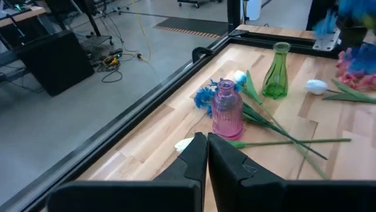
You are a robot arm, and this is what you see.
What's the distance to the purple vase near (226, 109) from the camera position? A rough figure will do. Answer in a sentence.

The z-distance from the camera to the purple vase near (226, 109) is 0.4 metres.

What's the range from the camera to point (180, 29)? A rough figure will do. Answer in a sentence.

Point (180, 29) is at a depth of 3.3 metres.

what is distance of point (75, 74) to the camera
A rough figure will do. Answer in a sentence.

Point (75, 74) appears at a camera distance of 2.4 metres.

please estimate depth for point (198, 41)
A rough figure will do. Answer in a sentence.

The camera is separated from point (198, 41) by 2.8 metres.

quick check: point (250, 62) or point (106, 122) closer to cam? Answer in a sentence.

Measured from the camera, the closer of point (250, 62) and point (106, 122) is point (250, 62).

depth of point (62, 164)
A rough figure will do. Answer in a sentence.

From the viewpoint of this photo, point (62, 164) is 1.5 metres away.

